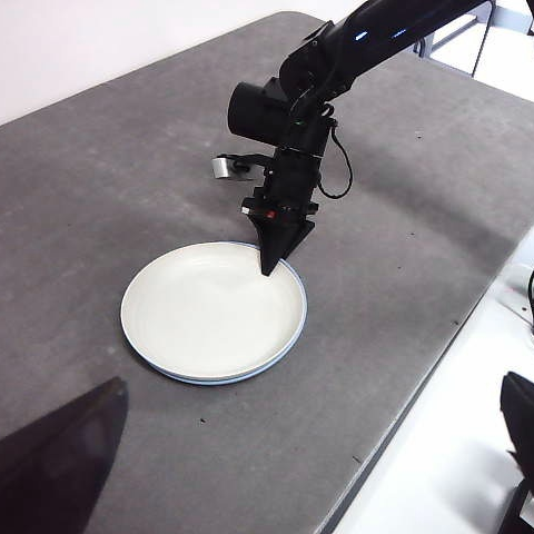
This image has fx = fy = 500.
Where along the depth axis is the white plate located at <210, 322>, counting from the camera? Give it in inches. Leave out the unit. 23.3
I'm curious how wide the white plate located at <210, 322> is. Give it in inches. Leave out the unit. 8.2
